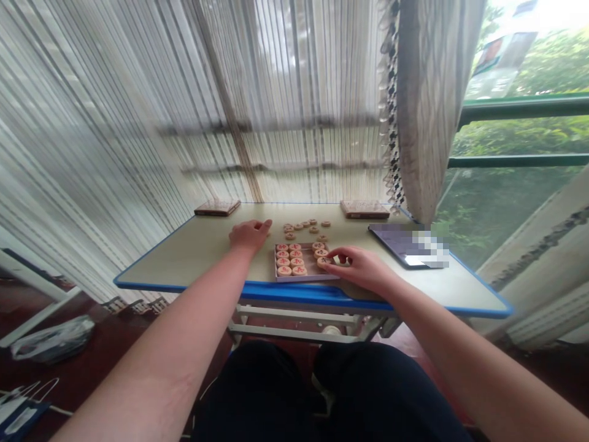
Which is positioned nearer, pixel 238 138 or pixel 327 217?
pixel 238 138

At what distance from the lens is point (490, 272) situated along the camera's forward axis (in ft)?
2.632

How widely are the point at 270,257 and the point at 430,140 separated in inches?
17.95

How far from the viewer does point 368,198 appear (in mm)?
672

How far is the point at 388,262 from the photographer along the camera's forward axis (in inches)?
15.92

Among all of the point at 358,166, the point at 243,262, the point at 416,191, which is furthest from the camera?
the point at 358,166

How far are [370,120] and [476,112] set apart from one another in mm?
260

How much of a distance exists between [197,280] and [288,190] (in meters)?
0.467

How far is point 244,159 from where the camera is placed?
56.5 cm

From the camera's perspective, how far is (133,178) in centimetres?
51.3

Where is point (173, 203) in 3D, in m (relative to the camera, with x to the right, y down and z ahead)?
(-0.420, -0.078, 0.620)

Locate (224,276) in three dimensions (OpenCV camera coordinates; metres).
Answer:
(-0.115, 0.119, 0.302)

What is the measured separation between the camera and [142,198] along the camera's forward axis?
1.885 feet

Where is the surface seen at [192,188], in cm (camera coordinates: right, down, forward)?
(-36.4, -14.9, 63.7)

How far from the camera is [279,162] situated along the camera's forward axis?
21.76 inches

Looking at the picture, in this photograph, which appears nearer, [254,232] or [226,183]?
[254,232]

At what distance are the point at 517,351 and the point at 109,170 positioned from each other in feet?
6.011

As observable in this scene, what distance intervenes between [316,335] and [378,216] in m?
0.631

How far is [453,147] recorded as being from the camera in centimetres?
476.7

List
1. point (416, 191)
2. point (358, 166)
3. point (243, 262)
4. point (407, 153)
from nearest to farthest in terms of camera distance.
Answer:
point (243, 262) < point (407, 153) < point (416, 191) < point (358, 166)

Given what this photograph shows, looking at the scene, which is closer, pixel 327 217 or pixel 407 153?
pixel 407 153

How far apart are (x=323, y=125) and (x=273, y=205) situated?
0.359 m

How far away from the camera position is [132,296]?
3.291ft
